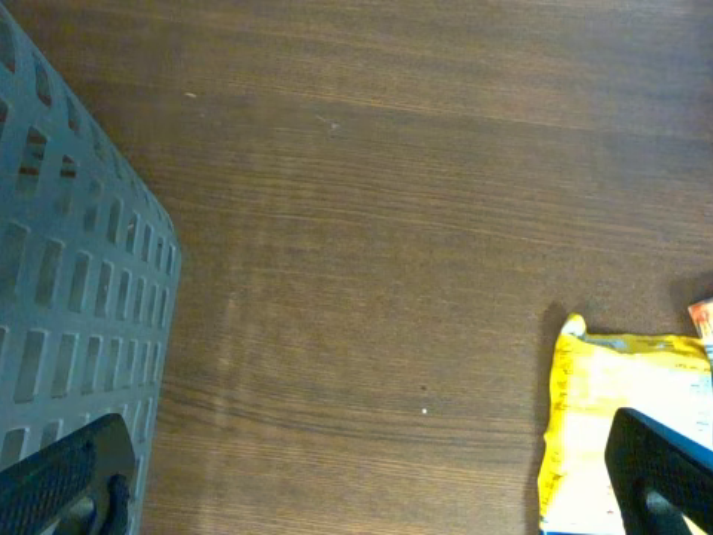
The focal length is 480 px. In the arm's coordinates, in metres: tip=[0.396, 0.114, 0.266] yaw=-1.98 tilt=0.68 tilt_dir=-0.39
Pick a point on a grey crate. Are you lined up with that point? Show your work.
Grey crate: at (39, 259)
Spot straight below the gripper: (375, 396)
Error right in the picture ≈ -0.136 m
Error up in the picture ≈ 0.058 m
Picture right, in the arm's axes = (cos(yaw), sin(yaw)) = (cos(-1.98), sin(-1.98)) = (-0.398, -0.917)
Picture up, in the arm's axes = (-sin(yaw), cos(yaw)) = (0.917, -0.398)
Move = error right * picture right + error up * picture up = -0.136 * (-0.398, -0.917) + 0.058 * (0.917, -0.398) = (0.107, 0.102) m
New position = tip + move = (0.396, 0.114) + (0.107, 0.102) = (0.503, 0.216) m
Length of the move = sqrt(0.107^2 + 0.102^2) = 0.148 m
Lined up (within 0.02 m)? 0.148 >= 0.02, so no
